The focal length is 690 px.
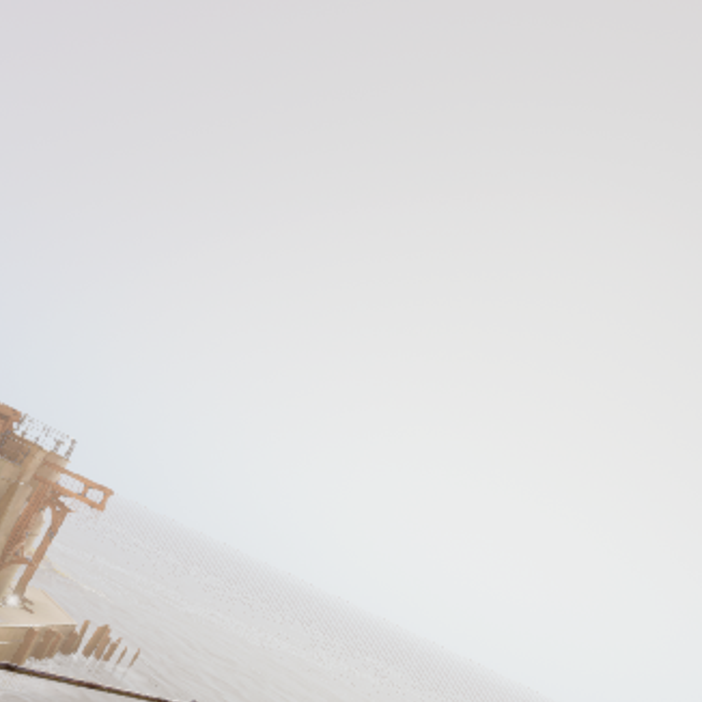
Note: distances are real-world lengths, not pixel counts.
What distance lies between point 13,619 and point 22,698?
3392 mm

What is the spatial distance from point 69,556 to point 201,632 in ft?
70.4

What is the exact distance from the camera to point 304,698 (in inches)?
2170

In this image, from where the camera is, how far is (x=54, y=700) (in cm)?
2811

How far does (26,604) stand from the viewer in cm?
3248

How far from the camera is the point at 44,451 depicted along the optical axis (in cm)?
3038

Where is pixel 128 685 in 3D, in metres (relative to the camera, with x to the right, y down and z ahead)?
(-12.07, 18.34, 35.38)

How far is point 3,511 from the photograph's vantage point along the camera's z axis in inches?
1134

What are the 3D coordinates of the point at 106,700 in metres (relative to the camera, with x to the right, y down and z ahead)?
(-11.70, 16.93, 31.19)

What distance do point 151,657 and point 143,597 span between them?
29.1 meters

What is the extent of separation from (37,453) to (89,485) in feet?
8.26

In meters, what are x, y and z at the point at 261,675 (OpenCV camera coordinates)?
(-7.84, 28.81, 57.17)

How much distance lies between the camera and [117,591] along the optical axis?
223 ft

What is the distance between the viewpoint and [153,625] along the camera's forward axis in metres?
57.6

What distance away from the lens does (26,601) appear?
3277cm

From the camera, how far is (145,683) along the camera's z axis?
37.3 metres
